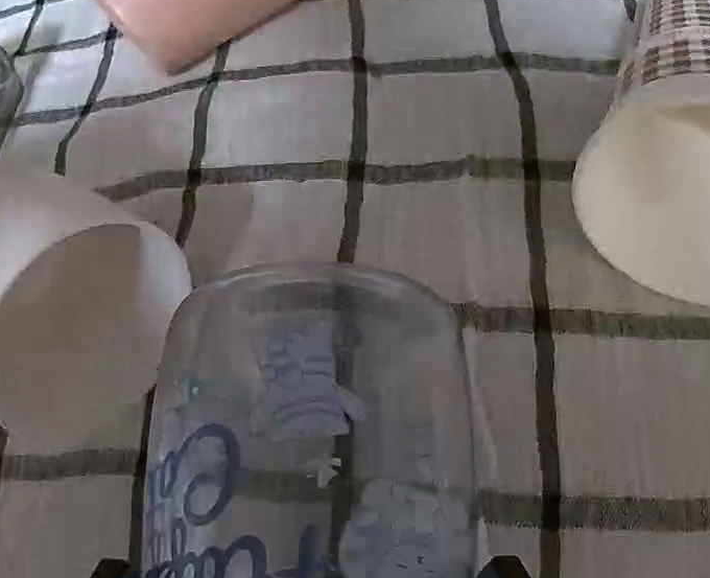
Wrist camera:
<question>The surface at [339, 187] closer than the surface at [498, 433]? Write 1 for yes and 0 for no.</question>
<answer>0</answer>
<question>What distance separates the surface at [196, 224] from the camera? No need to be exact.</question>
<answer>21 cm</answer>
<question>Could you check if the surface at [24, 574] is closer to the camera than 8.1 cm? Write 1 for yes and 0 for no.</question>
<answer>0</answer>
<question>the surface at [247, 567] or the surface at [691, 305] nearer to camera</question>
<answer>The surface at [247, 567]</answer>
<question>Estimate the true distance between the surface at [196, 224] and the surface at [339, 187]. No need to be exact.</question>
<answer>5 cm</answer>
